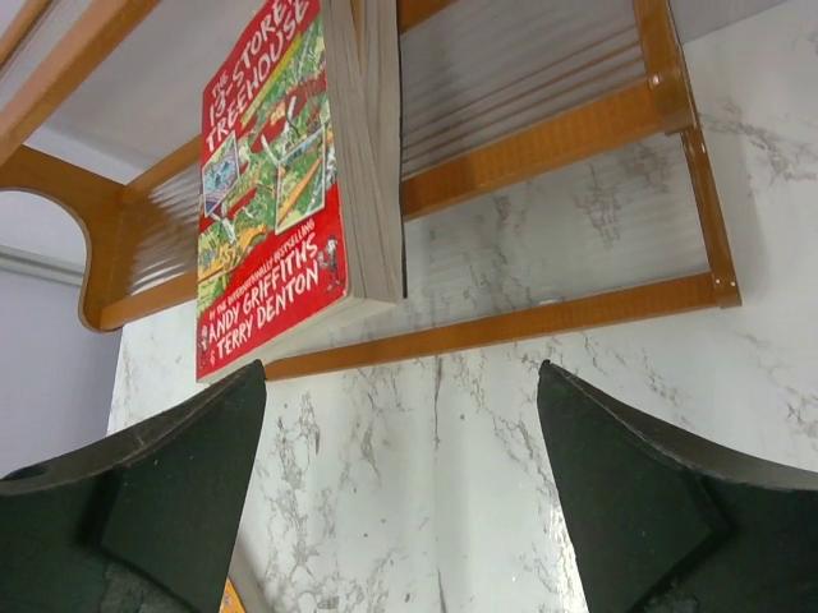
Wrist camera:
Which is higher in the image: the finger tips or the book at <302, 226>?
The book at <302, 226>.

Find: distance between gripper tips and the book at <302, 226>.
About 94 mm.

